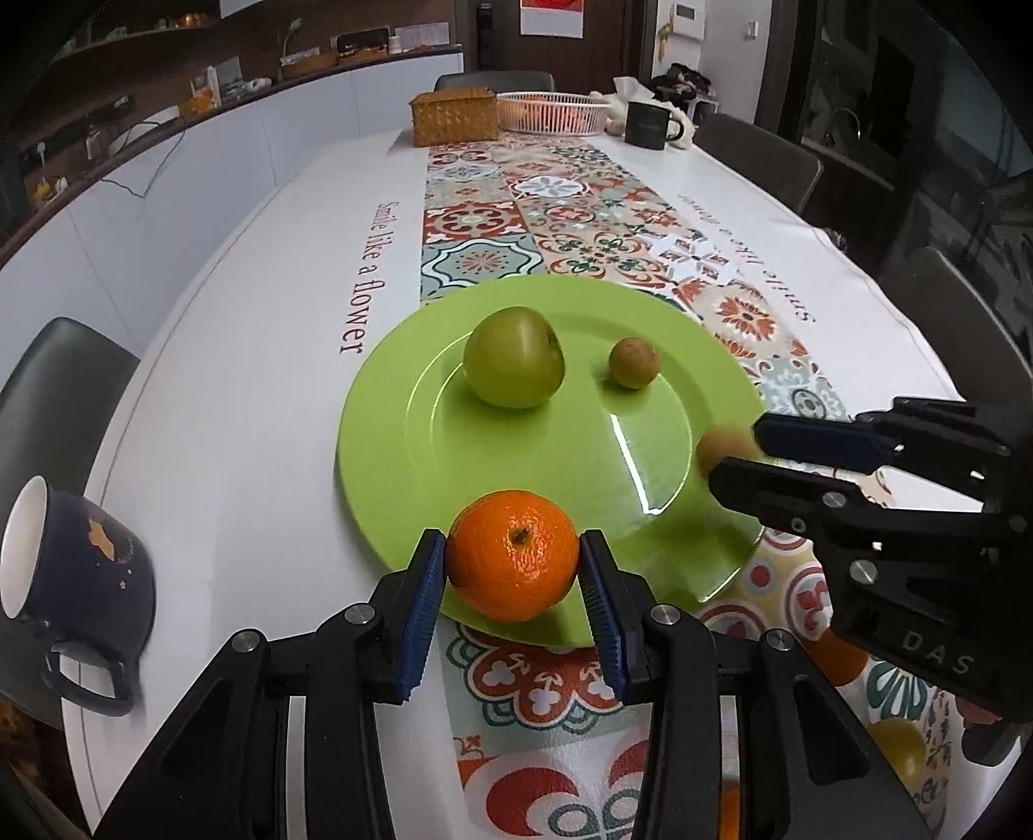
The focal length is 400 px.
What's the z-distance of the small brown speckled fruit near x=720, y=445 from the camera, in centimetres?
About 13.3 cm from the camera.

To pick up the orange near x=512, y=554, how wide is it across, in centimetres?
3.6 cm

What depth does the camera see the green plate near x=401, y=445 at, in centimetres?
Around 18.0 cm.

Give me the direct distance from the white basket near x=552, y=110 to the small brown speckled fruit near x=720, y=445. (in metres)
That's roughly 0.760 m.

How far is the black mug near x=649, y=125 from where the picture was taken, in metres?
Roughly 0.545 m from the viewpoint.

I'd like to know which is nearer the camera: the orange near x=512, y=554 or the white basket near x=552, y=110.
I'd say the orange.

